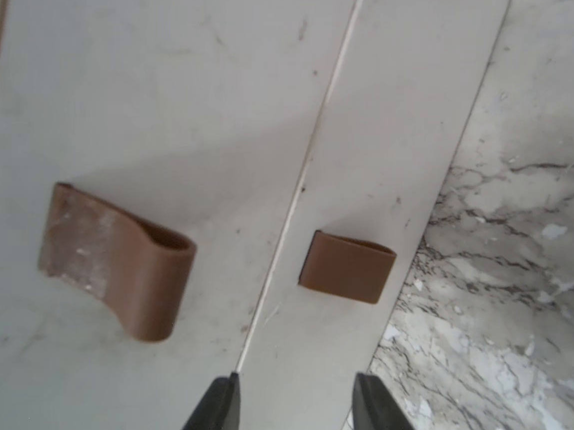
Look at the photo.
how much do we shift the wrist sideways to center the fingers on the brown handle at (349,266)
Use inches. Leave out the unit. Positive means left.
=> -0.9
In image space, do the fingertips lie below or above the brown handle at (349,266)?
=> below
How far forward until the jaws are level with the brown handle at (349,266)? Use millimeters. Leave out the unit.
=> 40
